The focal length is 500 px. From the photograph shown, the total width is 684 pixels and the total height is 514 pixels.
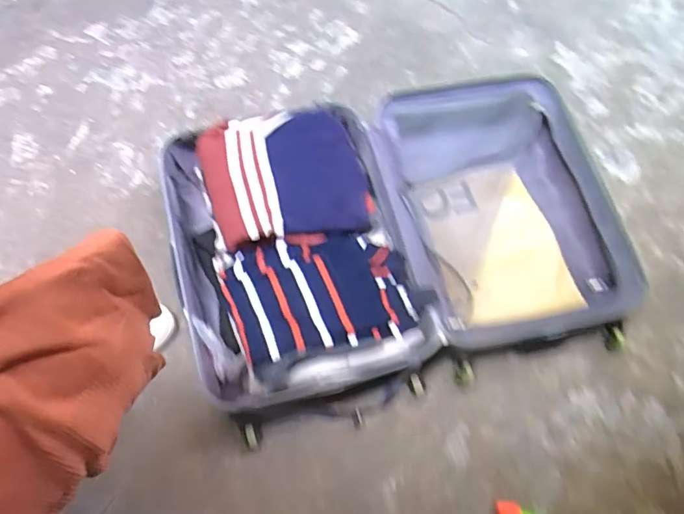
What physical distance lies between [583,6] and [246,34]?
1000 millimetres

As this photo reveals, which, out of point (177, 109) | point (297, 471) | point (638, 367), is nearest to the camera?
point (297, 471)

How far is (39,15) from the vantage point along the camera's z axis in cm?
135.3

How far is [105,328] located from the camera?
462mm

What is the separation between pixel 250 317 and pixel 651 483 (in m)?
0.824

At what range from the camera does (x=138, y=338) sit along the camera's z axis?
50.5 centimetres

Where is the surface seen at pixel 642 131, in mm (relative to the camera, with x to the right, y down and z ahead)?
(771, -323, 1281)

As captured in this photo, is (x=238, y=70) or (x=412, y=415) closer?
(x=412, y=415)

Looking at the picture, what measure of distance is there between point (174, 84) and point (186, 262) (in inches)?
20.94

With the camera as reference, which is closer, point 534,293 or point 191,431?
point 191,431

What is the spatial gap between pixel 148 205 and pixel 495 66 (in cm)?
101.1

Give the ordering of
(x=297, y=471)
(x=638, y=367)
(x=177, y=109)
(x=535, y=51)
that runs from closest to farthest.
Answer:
(x=297, y=471) → (x=638, y=367) → (x=177, y=109) → (x=535, y=51)

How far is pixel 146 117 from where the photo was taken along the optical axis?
1256mm

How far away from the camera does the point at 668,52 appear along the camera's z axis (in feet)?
4.592

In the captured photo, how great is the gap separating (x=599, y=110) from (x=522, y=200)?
0.387 meters

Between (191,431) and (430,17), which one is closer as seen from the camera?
(191,431)

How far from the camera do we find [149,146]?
1.217 m

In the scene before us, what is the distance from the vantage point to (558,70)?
4.595 ft

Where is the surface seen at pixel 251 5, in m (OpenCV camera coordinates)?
(-0.256, -0.713, 1.415)

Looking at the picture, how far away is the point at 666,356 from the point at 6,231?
1464 millimetres

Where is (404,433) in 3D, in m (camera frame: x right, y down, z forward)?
(0.121, 0.344, 0.971)

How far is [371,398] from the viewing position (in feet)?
3.243

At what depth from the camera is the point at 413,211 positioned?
3.500ft
